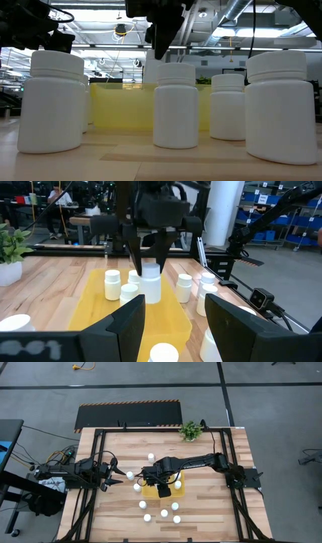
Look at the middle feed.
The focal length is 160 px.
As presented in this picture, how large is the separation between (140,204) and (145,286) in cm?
13.5

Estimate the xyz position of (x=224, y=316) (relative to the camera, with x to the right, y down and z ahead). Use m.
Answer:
(0.030, 0.021, 0.079)

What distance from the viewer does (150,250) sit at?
2.517 feet

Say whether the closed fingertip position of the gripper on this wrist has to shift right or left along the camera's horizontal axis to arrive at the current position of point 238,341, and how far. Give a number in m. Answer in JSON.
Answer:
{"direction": "right", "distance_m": 0.022}

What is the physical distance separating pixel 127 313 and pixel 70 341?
0.137 ft

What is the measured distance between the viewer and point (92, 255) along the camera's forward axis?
705 mm

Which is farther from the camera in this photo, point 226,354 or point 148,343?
point 148,343

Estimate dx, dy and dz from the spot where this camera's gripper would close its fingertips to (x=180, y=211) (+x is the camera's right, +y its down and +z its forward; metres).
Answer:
(0.015, -0.101, 0.107)

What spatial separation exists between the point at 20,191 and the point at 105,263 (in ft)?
14.977

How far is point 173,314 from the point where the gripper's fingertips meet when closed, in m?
0.235

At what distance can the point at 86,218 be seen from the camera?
1.966 meters

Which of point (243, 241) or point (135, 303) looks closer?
point (135, 303)

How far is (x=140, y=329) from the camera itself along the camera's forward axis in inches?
3.51

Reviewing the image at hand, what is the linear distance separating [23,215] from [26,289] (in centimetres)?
471.7

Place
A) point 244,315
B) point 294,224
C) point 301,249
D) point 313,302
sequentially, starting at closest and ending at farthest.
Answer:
point 244,315 → point 313,302 → point 294,224 → point 301,249

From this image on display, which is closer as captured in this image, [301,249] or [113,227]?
[113,227]

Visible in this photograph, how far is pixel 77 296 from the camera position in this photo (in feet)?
1.374

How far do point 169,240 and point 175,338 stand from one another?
159mm

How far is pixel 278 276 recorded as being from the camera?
3107 mm

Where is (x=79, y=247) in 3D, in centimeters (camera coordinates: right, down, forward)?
(-38.5, -11.9, 75.7)

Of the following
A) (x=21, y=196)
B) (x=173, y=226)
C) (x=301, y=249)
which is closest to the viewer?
(x=173, y=226)

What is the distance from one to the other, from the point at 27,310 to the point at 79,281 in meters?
0.153

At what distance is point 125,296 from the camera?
326 millimetres

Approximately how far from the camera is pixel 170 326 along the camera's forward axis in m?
0.344

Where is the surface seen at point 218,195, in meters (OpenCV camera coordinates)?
(1.249, -1.734, 3.611)

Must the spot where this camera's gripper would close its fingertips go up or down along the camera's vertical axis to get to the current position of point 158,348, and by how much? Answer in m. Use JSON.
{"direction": "down", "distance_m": 0.077}

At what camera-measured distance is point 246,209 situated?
413.3cm
